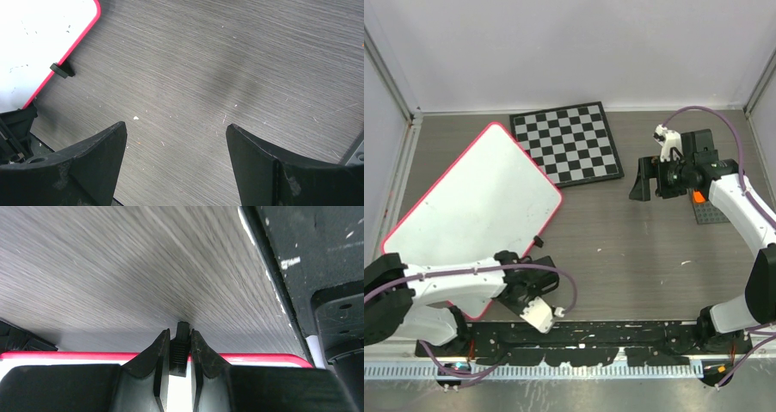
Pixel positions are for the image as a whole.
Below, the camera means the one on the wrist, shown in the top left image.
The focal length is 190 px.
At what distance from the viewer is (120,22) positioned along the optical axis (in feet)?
1.001

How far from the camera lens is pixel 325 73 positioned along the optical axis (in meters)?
0.213

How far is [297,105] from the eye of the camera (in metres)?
0.230

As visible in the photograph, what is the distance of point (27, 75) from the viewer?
34.4 centimetres

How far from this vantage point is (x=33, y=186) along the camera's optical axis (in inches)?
2.17

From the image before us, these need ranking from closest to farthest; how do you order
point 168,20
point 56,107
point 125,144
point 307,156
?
point 125,144
point 307,156
point 168,20
point 56,107

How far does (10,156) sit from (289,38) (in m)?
0.481

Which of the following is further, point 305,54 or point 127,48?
point 127,48

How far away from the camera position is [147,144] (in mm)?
329

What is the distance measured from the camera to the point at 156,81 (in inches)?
11.80

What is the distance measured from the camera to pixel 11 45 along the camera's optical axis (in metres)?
0.300

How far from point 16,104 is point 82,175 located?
0.444m

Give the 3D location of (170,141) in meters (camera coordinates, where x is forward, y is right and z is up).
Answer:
(0.310, -0.016, -0.059)

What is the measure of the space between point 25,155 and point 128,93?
0.777 ft

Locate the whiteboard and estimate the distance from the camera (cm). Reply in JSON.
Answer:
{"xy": [39, 39], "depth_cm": 29.1}

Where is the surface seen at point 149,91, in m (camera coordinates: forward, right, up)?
(0.307, -0.049, 0.023)

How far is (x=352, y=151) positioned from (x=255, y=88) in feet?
0.422
